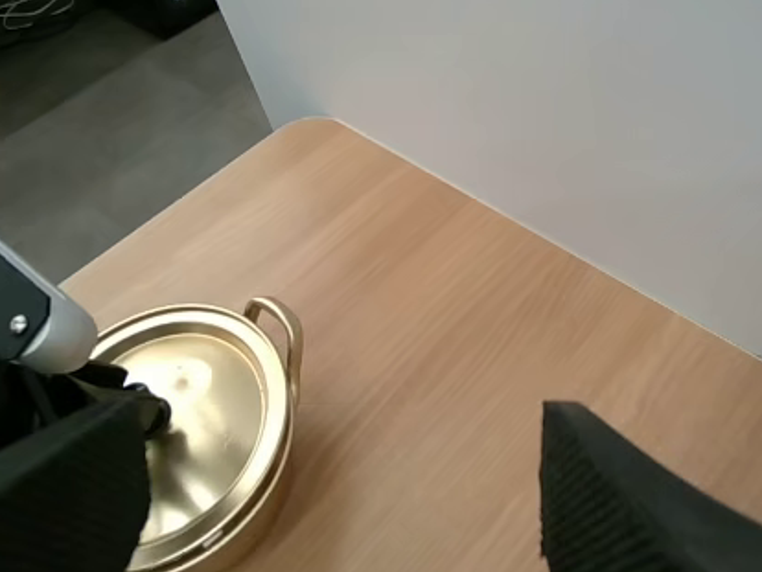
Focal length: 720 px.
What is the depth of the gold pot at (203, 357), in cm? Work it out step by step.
True size ~ 16.5 cm
Edge pixels: (193, 306), (225, 567)
Apparent size = sqrt((225 - 193)**2 + (567 - 306)**2) = 263 px
Depth = focal length * true size / apparent size = 720 * 16.5 / 263 = 45.2 cm
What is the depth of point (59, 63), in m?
2.43
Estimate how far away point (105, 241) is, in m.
1.80
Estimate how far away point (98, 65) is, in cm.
238.2
